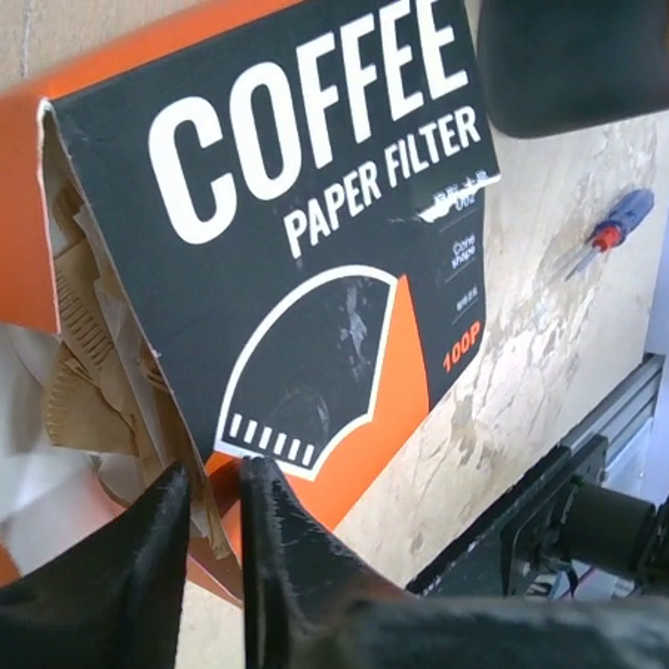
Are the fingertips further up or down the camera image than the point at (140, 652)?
Up.
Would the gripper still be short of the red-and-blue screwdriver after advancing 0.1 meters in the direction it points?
Yes.
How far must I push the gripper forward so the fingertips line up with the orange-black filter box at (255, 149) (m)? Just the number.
0.039
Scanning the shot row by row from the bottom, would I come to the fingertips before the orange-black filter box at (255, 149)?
Yes.
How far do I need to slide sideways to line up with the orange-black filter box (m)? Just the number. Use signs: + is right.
0.007
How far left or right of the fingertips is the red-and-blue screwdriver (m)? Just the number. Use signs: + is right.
0.277
